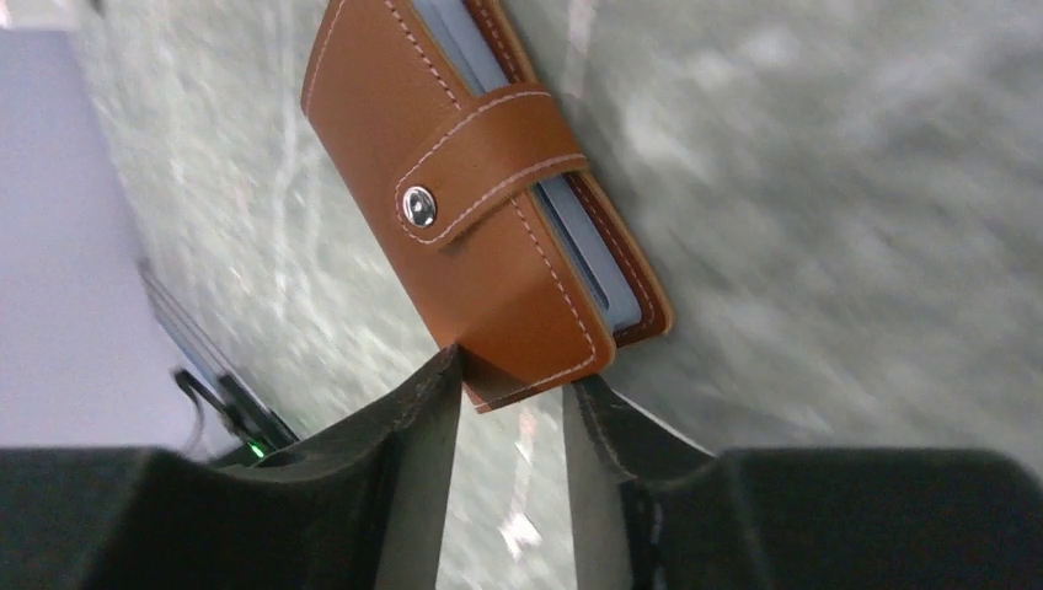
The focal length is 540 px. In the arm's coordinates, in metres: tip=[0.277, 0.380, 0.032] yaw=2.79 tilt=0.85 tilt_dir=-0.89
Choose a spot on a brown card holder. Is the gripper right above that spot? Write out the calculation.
Brown card holder: pixel (443, 153)
Going straight down, the gripper lands at: (510, 359)
Gap right in the picture ≈ -0.006 m
Gap up in the picture ≈ 0.059 m
Picture right, in the arm's axes = (cos(yaw), sin(yaw)) = (cos(2.79), sin(2.79)) = (-0.939, 0.344)
Picture up, in the arm's axes = (-sin(yaw), cos(yaw)) = (-0.344, -0.939)
Move = gap right × picture right + gap up × picture up = -0.006 × (-0.939, 0.344) + 0.059 × (-0.344, -0.939) = (-0.015, -0.057) m
Target = tip + move = (0.277, 0.380) + (-0.015, -0.057) = (0.262, 0.323) m
Distance to move = √((-0.015)² + (-0.057)²) = 0.059 m
Lined up (within 0.02 m)? 0.059 ≥ 0.02, so no
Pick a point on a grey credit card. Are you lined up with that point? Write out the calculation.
Grey credit card: pixel (454, 31)
Going straight down, the gripper lands at: (510, 359)
Gap right in the picture ≈ -0.013 m
Gap up in the picture ≈ 0.082 m
Picture right, in the arm's axes = (cos(yaw), sin(yaw)) = (cos(2.79), sin(2.79)) = (-0.939, 0.344)
Picture up, in the arm's axes = (-sin(yaw), cos(yaw)) = (-0.344, -0.939)
Move = gap right × picture right + gap up × picture up = -0.013 × (-0.939, 0.344) + 0.082 × (-0.344, -0.939) = (-0.016, -0.081) m
Target = tip + move = (0.277, 0.380) + (-0.016, -0.081) = (0.261, 0.299) m
Distance to move = √((-0.016)² + (-0.081)²) = 0.083 m
Lined up (within 0.02 m)? 0.083 ≥ 0.02, so no
